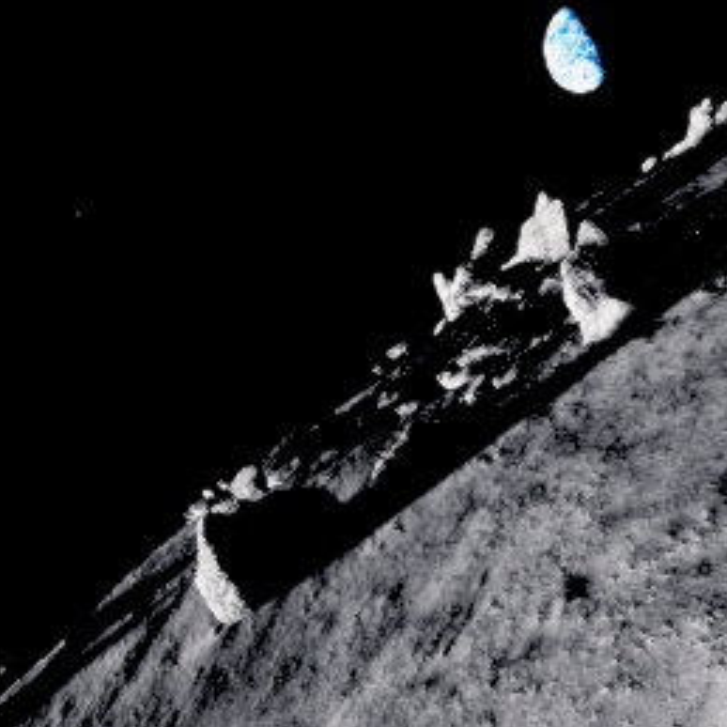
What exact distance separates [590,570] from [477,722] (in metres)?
2.03

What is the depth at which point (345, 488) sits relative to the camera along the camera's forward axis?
21.0 m

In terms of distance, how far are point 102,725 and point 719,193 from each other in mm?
22263

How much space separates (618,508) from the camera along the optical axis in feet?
32.0

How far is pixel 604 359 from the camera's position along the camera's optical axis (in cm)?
1772

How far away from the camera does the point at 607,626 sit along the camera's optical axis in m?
7.47

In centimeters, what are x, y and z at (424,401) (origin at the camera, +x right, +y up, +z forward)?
(176, -109, 2424)

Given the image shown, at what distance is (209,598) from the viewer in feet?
57.3

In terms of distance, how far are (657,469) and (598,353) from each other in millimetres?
8844

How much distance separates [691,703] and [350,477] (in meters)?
16.2

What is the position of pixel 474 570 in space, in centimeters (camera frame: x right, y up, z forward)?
(154, -281, 1186)

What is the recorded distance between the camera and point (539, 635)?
8.46 meters

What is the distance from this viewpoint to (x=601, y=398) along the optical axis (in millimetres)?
15158

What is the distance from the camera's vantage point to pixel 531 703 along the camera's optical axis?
7286mm

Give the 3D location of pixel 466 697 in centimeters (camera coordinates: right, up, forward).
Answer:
(102, -326, 847)

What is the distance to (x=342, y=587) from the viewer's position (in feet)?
51.5

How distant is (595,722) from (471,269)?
1291 inches

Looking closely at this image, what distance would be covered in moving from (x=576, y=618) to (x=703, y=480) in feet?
6.52
